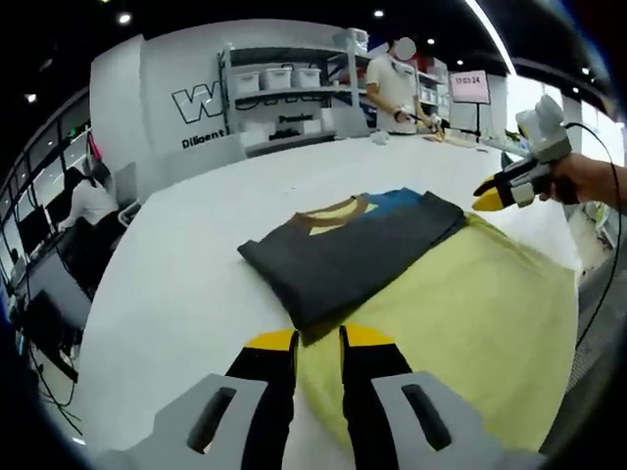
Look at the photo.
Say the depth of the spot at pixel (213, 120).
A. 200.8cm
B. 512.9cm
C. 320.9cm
A
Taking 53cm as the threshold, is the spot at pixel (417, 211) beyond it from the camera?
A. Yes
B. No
B
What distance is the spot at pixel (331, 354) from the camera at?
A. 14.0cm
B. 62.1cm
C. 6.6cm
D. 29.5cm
A
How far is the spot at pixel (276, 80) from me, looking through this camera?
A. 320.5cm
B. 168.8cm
B
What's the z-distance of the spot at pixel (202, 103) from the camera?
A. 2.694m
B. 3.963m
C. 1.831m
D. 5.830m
C
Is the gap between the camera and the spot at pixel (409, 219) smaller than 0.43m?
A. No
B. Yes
B
